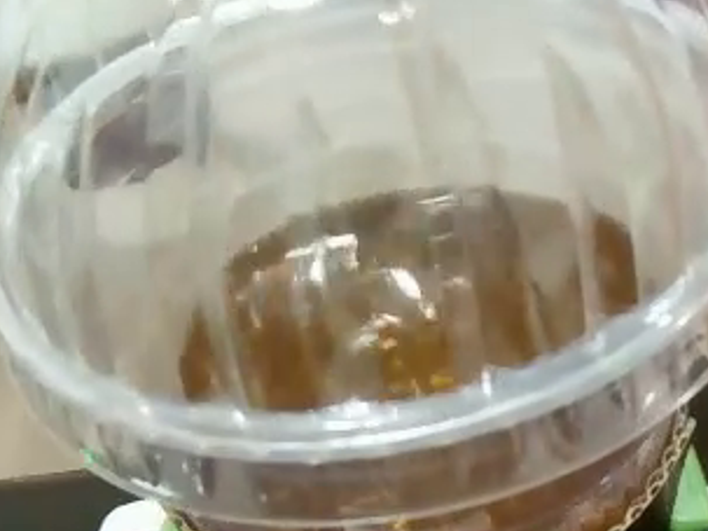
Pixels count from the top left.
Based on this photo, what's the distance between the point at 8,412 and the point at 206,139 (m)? 0.244
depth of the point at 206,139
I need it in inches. 3.1
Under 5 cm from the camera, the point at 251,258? no
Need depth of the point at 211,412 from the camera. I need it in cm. 7.7
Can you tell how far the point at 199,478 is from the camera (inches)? 3.0
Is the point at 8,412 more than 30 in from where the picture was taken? no
